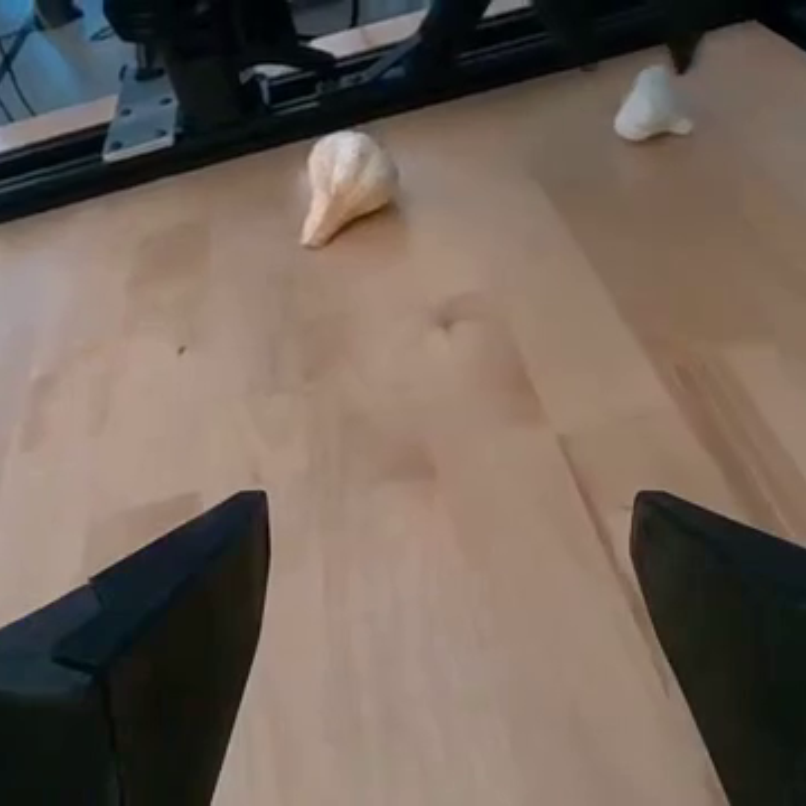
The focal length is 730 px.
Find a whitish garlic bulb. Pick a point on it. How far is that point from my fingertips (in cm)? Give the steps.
Where the fingertips would meet: pixel (456, 537), depth ~ 11.0 cm
Whitish garlic bulb: pixel (350, 166), depth ~ 37.4 cm
Ahead = object depth - fingertip depth = 37.4 - 11.0 = 26.4 cm
Right of the fingertips ~ -3.0 cm
Down from the fingertips ~ -14.4 cm
Straight-line distance = sqrt(ahead**2 + right**2 + down**2) = sqrt(26.4**2 + (-3.0)**2 + (-14.4)**2) = 30.2 cm
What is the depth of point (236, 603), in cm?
8.8
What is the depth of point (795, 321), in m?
0.288
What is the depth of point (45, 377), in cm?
36.3
